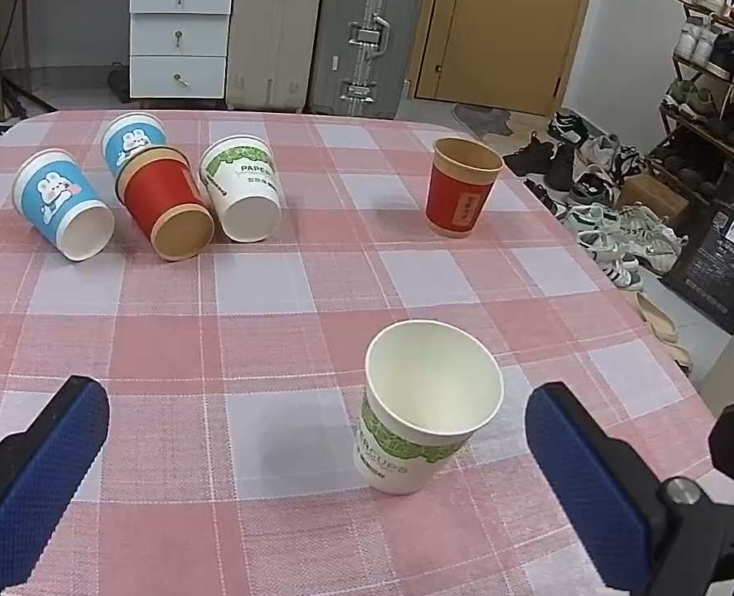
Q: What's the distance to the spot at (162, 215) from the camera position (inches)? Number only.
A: 14.5
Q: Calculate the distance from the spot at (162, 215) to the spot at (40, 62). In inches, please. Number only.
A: 83.0
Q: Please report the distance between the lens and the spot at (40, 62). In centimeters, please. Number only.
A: 171.2
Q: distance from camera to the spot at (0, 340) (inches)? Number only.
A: 11.5
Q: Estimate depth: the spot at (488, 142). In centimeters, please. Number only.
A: 215.3
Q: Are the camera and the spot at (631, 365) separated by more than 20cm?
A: Yes
